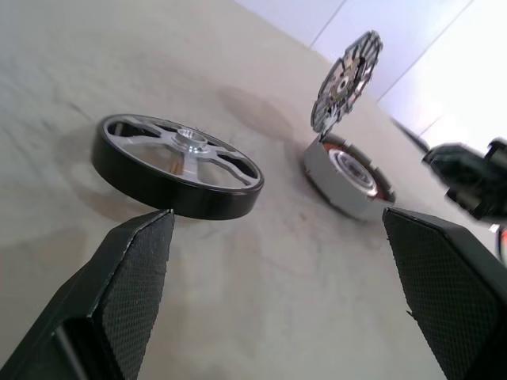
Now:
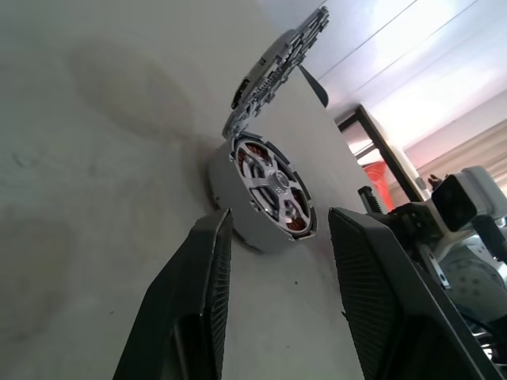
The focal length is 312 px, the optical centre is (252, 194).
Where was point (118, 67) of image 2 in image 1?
[241, 91]
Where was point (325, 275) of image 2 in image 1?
hidden
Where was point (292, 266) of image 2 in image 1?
[369, 232]
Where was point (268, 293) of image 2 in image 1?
[345, 233]
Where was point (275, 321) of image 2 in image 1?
[349, 249]
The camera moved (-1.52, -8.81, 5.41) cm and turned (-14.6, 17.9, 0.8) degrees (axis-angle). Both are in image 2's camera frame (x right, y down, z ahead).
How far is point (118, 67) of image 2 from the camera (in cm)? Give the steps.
Match in image 1: (241, 91)
Lens distortion: small
Corrected for the turn = (241, 91) rotated by (14.6, -17.9, -0.8) degrees = (127, -19)
Disparity in y = -19 - 67 = -86 px
Pixels from centre = -19 - 194 = -213 px
Depth = (focal length * move down - pixels from centre * move ahead) / disparity = (312 * (-8.81) - (-213) * 5.41) / (-86) = (-2748.72 - (-1152.33)) / (-86) = -1596.39 / (-86) = 18.6 cm
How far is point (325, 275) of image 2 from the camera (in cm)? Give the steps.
Match in image 1: hidden, so can't triangulate
Estimated depth: about 25.1 cm
